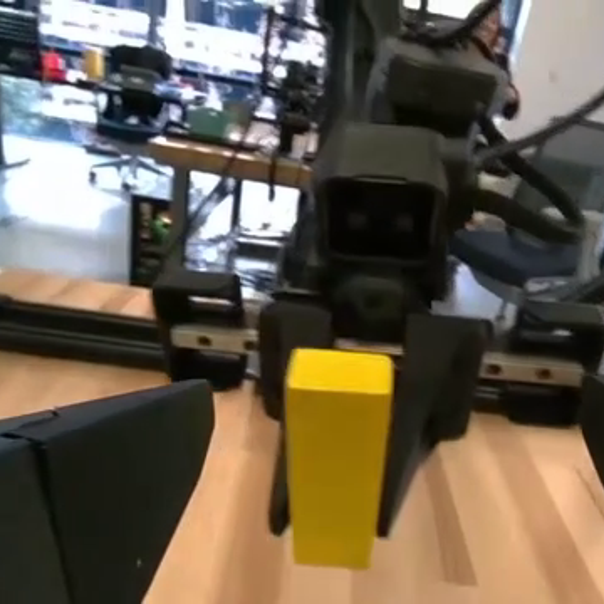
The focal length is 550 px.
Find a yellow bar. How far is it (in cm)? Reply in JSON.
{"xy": [338, 383], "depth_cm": 12.5}
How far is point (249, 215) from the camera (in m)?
2.98
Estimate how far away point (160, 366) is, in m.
0.53
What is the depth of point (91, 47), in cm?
353.4
